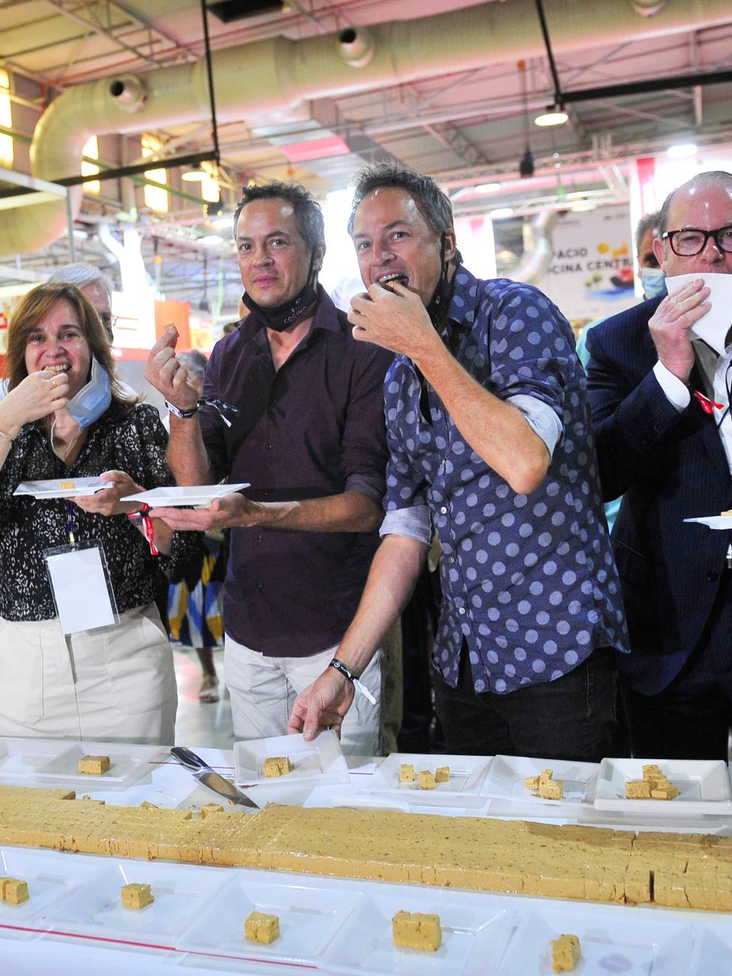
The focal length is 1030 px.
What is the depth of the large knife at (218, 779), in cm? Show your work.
Edges: (173, 746), (254, 809)
Physical span across the line of sight ~ 15.5 cm
Span in pixels = sqrt((254 - 173)**2 + (809 - 746)**2) = 103 px
Distance = focal length * physical span / span in pixels = 1030 * 15.5 / 103 = 155.0 cm
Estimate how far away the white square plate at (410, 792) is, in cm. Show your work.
Edges: (370, 778), (482, 782)
Physical span across the line of sight ~ 16.5 cm
Span in pixels = sqrt((482 - 370)**2 + (782 - 778)**2) = 112 px
Distance = focal length * physical span / span in pixels = 1030 * 16.5 / 112 = 151.7 cm
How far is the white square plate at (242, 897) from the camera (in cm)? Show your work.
Edges: (178, 946), (360, 896)
Physical span across the line of sight ~ 20.5 cm
Span in pixels = sqrt((360 - 178)**2 + (946 - 896)**2) = 189 px
Distance = focal length * physical span / span in pixels = 1030 * 20.5 / 189 = 111.7 cm
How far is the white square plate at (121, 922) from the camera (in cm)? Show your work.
Edges: (45, 928), (227, 874)
Physical span across the line of sight ~ 21.6 cm
Span in pixels = sqrt((227 - 45)**2 + (928 - 874)**2) = 190 px
Distance = focal length * physical span / span in pixels = 1030 * 21.6 / 190 = 117.1 cm
